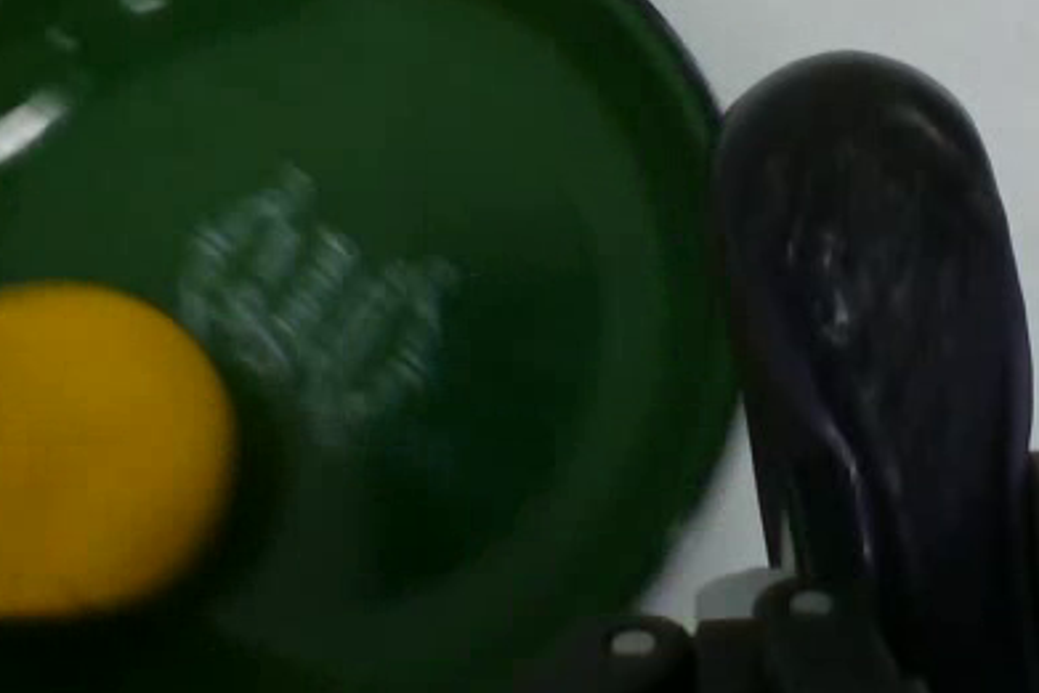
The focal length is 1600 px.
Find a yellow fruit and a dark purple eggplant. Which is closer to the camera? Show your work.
Yellow fruit: pixel (43, 447), depth ≈ 31.1 cm
Dark purple eggplant: pixel (875, 362), depth ≈ 18.3 cm
Comparison: 18.3 < 31.1
Answer: dark purple eggplant
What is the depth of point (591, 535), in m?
0.362
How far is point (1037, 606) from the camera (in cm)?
18.3
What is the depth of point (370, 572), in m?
0.361
